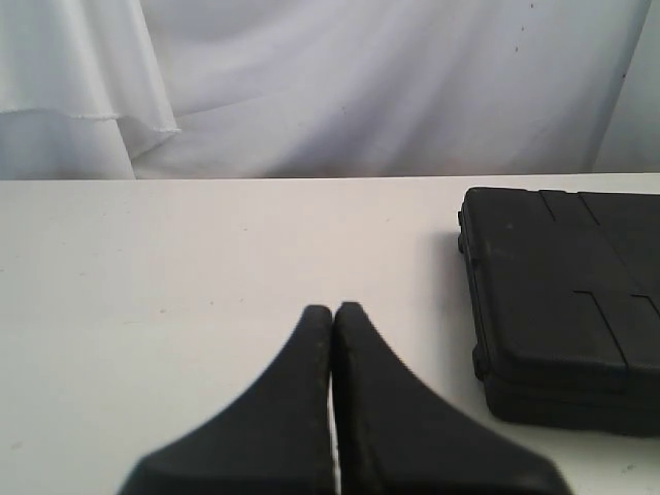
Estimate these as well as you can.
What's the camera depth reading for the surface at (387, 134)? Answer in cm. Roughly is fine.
85 cm

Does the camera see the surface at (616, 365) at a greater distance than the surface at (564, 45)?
no

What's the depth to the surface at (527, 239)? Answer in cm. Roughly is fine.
42 cm

